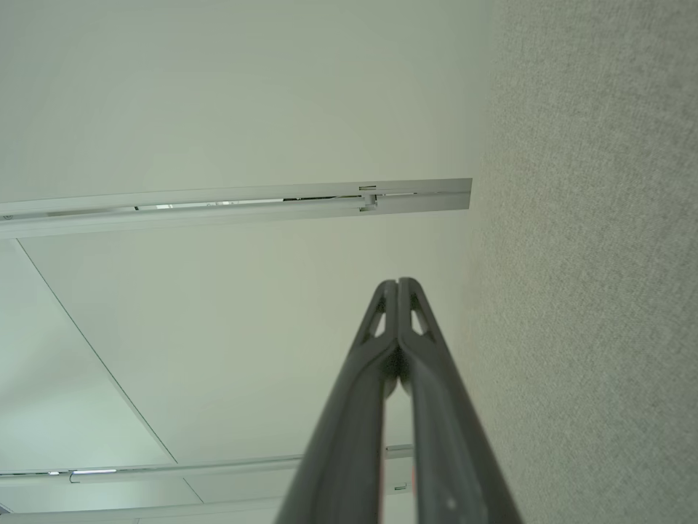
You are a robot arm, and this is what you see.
> closer to camera: the surface at [281, 279] or the surface at [193, 456]? Tell me briefly.
Closer: the surface at [281, 279]
> When you look at this picture and think about how far things are from the camera, which would you say is nearer, the surface at [406, 62] or the surface at [542, 323]? Tell me briefly.
The surface at [542, 323], I think.
> How far into the scene is the surface at [305, 180], counting from the camera? Tell me briefly.
About 747mm from the camera.
> is the surface at [307, 408] further away than 520mm from cam
Yes or no?
Yes
> How distant is the surface at [406, 62] from the surface at [193, 456]? Answer in a sentence.
It comes to 1444mm.
> At what distance from the camera does the surface at [574, 252] appear? Tell me briefly.
Roughly 196mm from the viewpoint.
> If you measured straight from the surface at [307, 408] to the surface at [305, 180] with a ruler, what would you get? Tell me briefly.
About 778mm.
